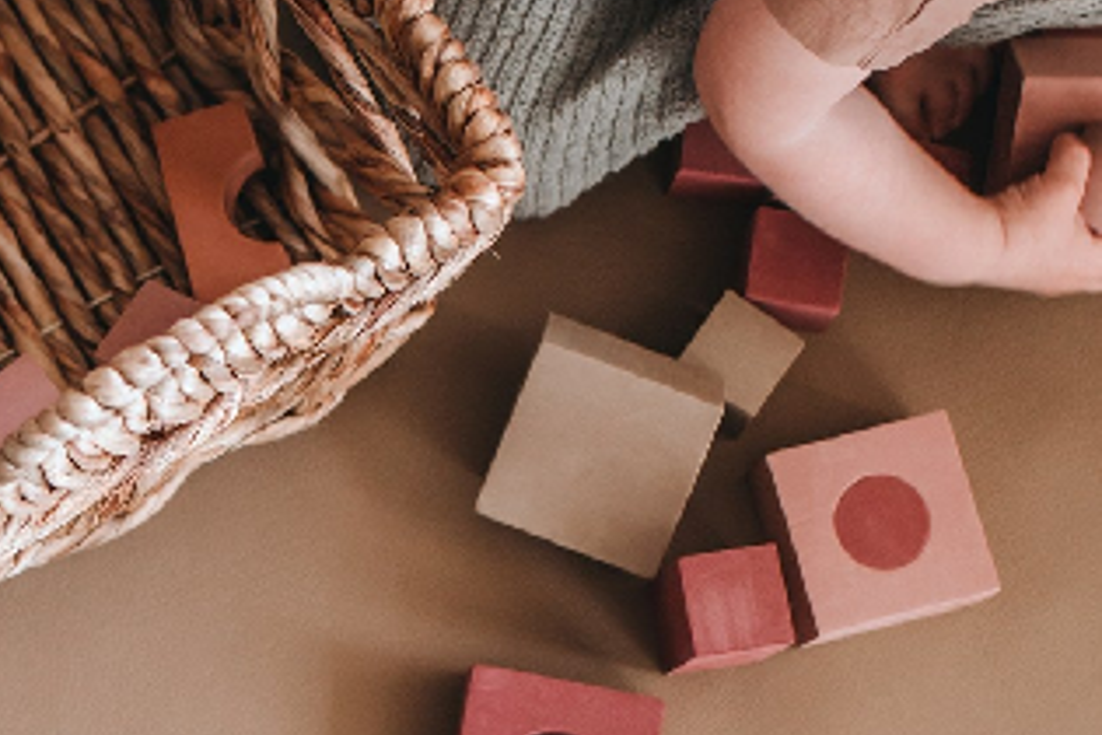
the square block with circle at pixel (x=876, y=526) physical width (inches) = 2.4
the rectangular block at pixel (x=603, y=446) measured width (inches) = 2.4
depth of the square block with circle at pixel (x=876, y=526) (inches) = 29.0
